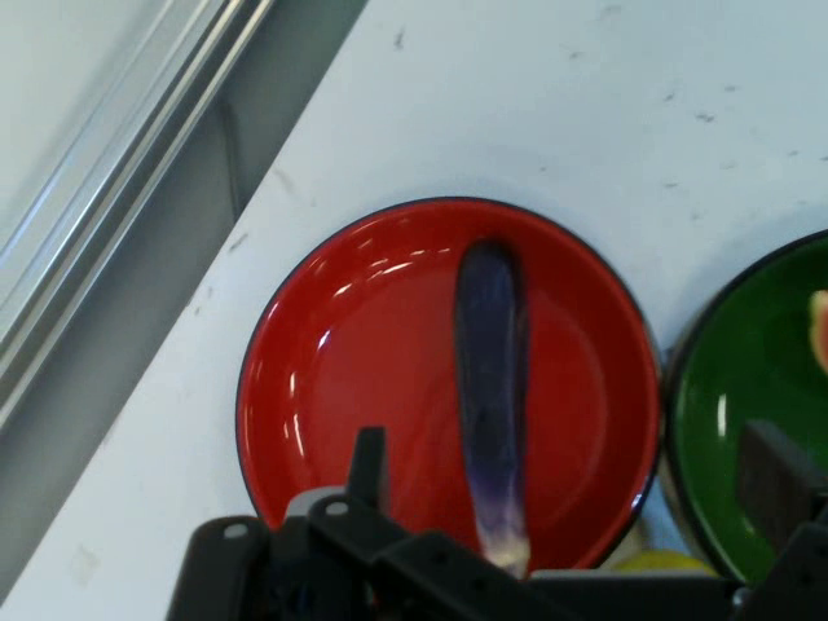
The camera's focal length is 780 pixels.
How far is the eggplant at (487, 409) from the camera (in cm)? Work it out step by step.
Actual span ~ 3.5 cm
Edges: (459, 409), (522, 409)
Apparent span = 522 - 459 = 63 px
Distance from the camera = focal length * actual span / apparent span = 780 * 3.5 / 63 = 43.3 cm
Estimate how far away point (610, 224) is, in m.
0.48
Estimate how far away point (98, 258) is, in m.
0.59
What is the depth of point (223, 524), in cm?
12.4
